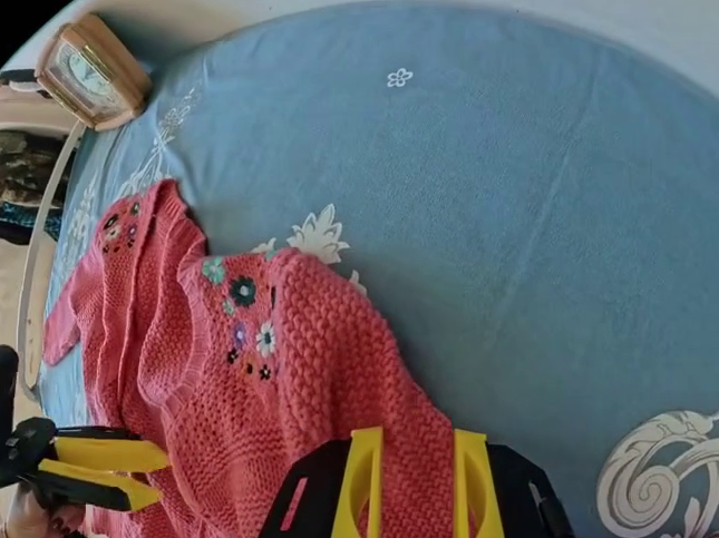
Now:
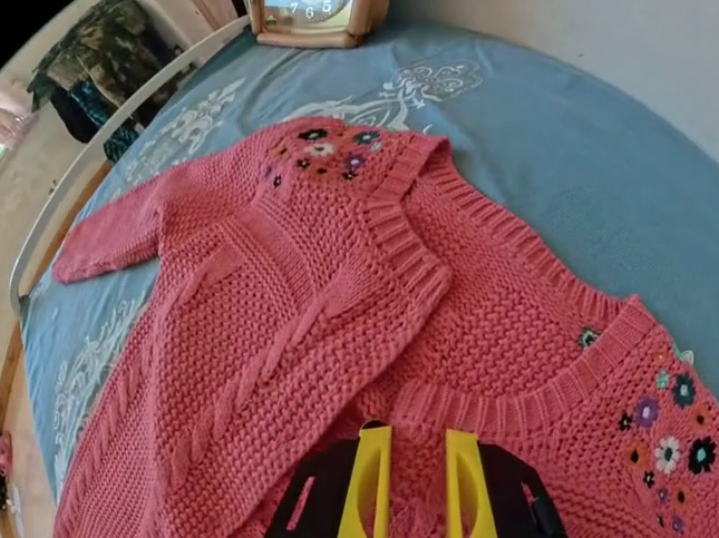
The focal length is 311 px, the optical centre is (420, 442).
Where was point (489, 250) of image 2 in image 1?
[188, 245]
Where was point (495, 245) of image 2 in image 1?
[189, 240]
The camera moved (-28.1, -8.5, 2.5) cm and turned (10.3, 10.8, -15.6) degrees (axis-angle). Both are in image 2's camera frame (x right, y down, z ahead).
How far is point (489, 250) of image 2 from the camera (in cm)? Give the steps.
In image 1: (188, 245)
Lens distortion: too large to triangulate
Depth by eye ≈ 20.6 cm
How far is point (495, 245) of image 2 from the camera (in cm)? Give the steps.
In image 1: (189, 240)
Lens distortion: too large to triangulate
Depth by eye ≈ 20.4 cm
